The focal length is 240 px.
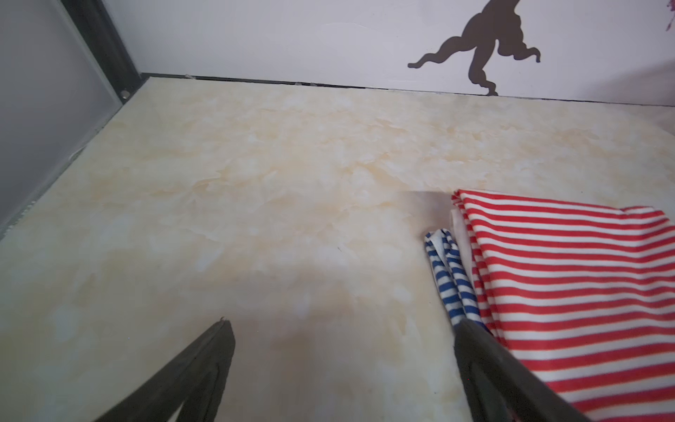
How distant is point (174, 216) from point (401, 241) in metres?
0.203

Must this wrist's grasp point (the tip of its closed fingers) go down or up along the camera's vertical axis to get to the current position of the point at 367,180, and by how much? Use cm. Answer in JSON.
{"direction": "up", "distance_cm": 7.5}

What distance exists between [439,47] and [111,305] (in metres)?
0.522

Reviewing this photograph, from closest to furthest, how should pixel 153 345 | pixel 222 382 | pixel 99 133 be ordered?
pixel 222 382 < pixel 153 345 < pixel 99 133

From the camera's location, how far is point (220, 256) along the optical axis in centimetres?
18.8

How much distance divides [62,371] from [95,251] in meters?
0.076

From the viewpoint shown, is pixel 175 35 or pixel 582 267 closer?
pixel 582 267

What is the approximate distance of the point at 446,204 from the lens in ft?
0.830

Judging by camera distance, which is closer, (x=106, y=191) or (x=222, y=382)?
(x=222, y=382)

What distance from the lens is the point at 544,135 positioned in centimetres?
37.1

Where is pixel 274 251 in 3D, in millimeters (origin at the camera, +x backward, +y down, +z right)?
(-195, 37, -54)

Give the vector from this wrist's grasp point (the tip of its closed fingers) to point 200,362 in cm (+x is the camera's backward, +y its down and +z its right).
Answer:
(1.9, -0.3, -4.4)

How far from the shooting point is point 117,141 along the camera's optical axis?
26.3 cm

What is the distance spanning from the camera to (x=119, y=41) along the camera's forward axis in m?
0.346

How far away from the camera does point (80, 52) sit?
29.5cm

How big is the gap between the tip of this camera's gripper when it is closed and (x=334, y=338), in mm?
75

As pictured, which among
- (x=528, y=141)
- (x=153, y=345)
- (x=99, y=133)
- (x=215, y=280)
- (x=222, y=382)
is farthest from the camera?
(x=528, y=141)

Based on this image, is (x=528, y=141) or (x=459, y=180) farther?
(x=528, y=141)

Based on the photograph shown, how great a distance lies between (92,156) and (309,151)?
0.224m

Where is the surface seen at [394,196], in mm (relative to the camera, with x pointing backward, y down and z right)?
(-252, -8, 58)

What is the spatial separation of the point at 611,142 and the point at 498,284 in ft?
1.390

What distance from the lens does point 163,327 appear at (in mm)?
154

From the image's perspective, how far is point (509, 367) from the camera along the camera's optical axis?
0.225 ft

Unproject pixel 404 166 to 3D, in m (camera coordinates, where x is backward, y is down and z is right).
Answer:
(-0.286, -0.042, 0.078)

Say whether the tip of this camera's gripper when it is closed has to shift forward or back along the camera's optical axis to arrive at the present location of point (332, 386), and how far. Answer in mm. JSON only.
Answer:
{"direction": "forward", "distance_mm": 50}

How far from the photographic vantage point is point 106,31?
326 mm

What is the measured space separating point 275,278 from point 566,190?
35.1cm
